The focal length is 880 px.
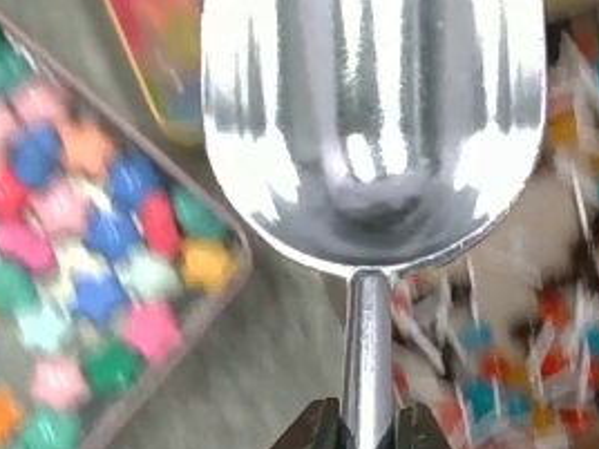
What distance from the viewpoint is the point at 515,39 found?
129 mm

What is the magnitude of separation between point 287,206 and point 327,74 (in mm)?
20

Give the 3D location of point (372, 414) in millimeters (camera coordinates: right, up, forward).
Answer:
(11, -27, 125)

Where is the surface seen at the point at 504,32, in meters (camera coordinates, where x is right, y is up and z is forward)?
(0.030, 0.028, 0.129)

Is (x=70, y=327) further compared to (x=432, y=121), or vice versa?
(x=70, y=327)

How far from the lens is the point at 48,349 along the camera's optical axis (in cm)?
35.6

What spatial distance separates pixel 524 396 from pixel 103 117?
214 mm

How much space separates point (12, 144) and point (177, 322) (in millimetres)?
95

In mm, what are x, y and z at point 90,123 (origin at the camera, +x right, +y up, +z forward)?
(-83, 39, 371)

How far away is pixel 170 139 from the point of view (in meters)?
0.370

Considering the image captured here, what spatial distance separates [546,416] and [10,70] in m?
0.264

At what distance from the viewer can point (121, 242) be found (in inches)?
14.33

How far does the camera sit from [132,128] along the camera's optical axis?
36.1cm

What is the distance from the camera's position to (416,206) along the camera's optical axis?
0.132m

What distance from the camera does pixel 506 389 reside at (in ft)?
1.249

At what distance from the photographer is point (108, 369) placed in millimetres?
357

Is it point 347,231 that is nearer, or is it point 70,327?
point 347,231

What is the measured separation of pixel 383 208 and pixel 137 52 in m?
0.254

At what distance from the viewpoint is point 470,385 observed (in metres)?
0.380

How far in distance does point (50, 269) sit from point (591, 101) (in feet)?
0.803
